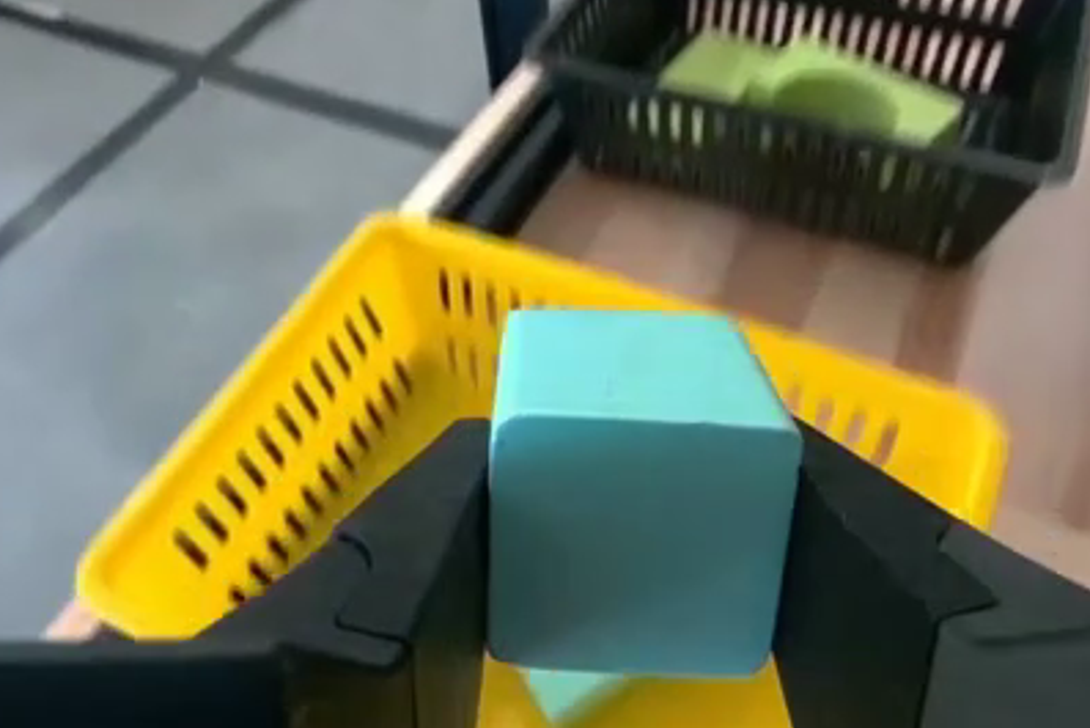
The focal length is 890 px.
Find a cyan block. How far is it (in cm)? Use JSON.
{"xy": [643, 468], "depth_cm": 8.4}
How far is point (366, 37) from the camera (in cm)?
193.5
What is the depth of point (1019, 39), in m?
0.302
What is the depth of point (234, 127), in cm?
175.9
